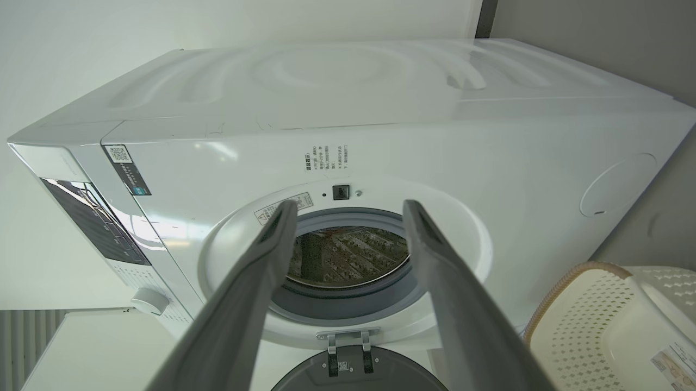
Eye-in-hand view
Q1. From this vantage point, how far off is the spot at pixel x=642, y=117 (m)?
A1. 0.305

Q2. Depth reading at the spot at pixel x=504, y=176 (m)?
A2. 0.337

Q3. Camera distance of the spot at pixel x=128, y=240 (m)?
A3. 0.348

Q4. How much farther from the camera is the spot at pixel x=329, y=25 than the spot at pixel x=421, y=309 (m)?
A4. 0.177

Q5. which one is more distant the spot at pixel x=67, y=183 or the spot at pixel x=548, y=37
A5. spot at pixel x=548, y=37

Q6. Could you work out the distance between the spot at pixel x=421, y=309 and the spot at pixel x=329, y=25 (m)?
A6. 0.775

